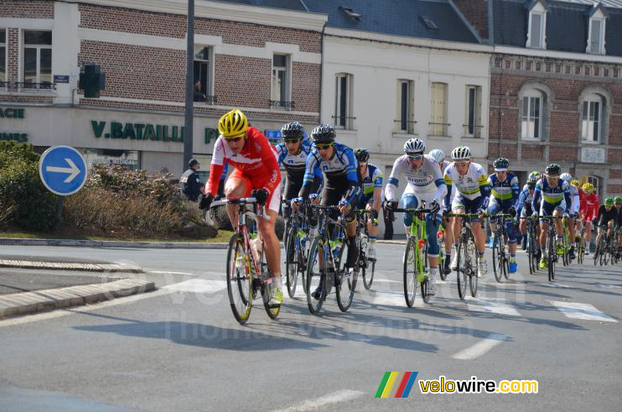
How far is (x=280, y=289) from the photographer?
9.32 meters

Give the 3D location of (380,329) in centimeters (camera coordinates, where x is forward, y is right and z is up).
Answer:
(932, 65, -115)

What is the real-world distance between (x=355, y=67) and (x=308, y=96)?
2515 millimetres

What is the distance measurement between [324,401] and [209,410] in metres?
0.77

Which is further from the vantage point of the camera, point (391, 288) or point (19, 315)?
point (391, 288)

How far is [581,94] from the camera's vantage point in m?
43.9

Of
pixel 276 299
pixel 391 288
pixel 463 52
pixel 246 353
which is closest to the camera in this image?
pixel 246 353

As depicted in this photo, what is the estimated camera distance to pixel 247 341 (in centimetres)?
819

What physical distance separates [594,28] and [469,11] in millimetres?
6174

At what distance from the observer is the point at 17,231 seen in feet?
68.6

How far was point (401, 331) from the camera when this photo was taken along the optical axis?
30.3 feet

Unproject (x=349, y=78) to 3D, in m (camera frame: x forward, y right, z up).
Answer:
(37.87, 1.45, 4.85)

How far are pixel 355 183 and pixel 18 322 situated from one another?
396 centimetres

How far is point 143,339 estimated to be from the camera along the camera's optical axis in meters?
8.02

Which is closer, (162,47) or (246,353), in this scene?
(246,353)

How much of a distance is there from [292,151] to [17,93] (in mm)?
21312

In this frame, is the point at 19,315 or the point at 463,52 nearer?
the point at 19,315

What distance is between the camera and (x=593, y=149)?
44.5m

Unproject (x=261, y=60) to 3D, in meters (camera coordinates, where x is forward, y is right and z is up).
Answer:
(35.04, -1.76, 5.11)

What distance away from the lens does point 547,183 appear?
1818 cm

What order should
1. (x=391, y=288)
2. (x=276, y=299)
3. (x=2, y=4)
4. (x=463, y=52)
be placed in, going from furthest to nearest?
(x=463, y=52), (x=2, y=4), (x=391, y=288), (x=276, y=299)

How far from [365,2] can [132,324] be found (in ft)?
108

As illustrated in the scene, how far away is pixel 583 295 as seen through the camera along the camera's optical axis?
14215mm
